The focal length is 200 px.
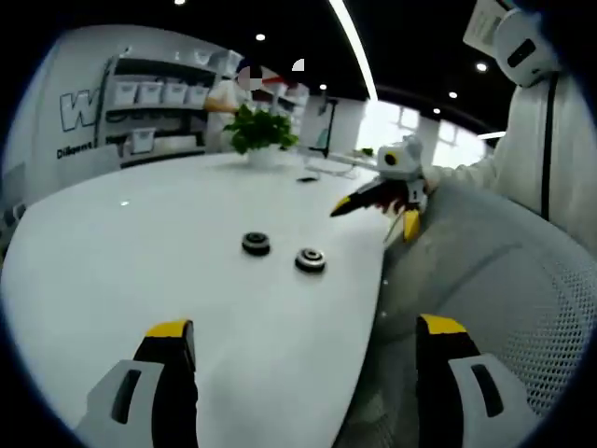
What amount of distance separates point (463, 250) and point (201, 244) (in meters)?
0.36

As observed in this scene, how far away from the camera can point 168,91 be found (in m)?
1.38

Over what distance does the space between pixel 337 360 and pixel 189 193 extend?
513 millimetres

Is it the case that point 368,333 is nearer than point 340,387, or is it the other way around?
point 340,387

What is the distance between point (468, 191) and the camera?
0.23 m

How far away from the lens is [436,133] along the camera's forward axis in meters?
3.84

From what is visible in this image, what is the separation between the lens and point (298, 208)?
0.48 meters

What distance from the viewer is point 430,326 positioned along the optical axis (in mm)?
81

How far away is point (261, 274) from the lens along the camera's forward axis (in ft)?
0.81

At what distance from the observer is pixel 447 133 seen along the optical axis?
3.69m

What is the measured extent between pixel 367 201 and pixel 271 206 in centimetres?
22.6

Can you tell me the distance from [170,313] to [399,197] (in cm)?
39.9

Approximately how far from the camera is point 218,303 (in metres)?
0.19

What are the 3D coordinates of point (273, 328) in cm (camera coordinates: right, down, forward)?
(-2.9, 9.7, 17.7)

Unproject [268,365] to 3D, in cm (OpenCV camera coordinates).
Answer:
(-2.9, 11.6, 13.8)

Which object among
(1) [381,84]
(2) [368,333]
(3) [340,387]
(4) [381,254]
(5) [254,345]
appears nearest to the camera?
(3) [340,387]

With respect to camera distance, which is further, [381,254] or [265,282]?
[381,254]

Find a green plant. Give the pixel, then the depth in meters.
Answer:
(259, 130), 0.784 meters
